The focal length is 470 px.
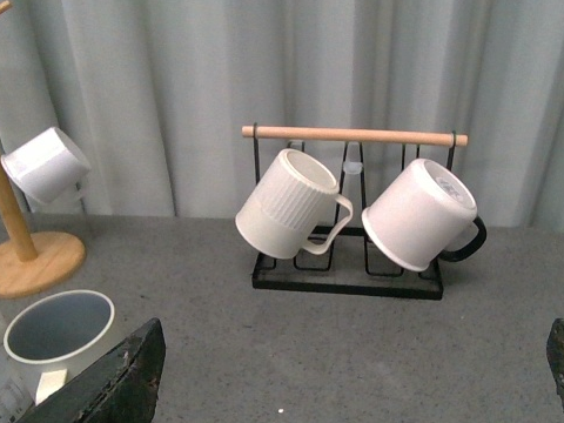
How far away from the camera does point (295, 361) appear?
45.9 cm

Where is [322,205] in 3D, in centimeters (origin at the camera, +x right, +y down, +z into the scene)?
(4.3, -0.6, 48.9)

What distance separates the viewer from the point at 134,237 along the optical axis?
0.67 meters

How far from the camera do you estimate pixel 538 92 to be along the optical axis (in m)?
0.58

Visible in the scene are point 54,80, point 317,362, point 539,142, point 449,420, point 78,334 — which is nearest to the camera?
point 449,420

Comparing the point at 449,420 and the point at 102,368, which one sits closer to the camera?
the point at 102,368

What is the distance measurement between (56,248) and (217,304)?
252 mm

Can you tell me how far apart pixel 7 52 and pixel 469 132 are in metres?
0.61

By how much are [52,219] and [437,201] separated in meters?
0.57

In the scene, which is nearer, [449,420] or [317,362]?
[449,420]

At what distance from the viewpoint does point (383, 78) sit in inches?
24.61

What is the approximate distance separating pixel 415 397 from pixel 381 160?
0.29 metres

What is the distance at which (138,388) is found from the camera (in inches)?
3.35

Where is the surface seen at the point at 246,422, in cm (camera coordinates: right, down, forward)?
(-3.1, 18.3, 40.0)

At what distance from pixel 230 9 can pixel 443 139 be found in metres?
0.29

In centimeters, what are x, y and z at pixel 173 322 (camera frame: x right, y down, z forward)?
(-11.9, 12.2, 51.7)

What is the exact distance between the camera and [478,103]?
2.068 feet

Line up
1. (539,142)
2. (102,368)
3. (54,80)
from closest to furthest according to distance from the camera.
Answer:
1. (102,368)
2. (539,142)
3. (54,80)

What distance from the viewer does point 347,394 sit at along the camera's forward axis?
0.42 metres

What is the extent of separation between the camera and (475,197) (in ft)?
2.24

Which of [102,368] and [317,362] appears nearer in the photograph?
[102,368]

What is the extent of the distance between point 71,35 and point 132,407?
1.959 feet

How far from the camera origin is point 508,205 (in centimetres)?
66.6
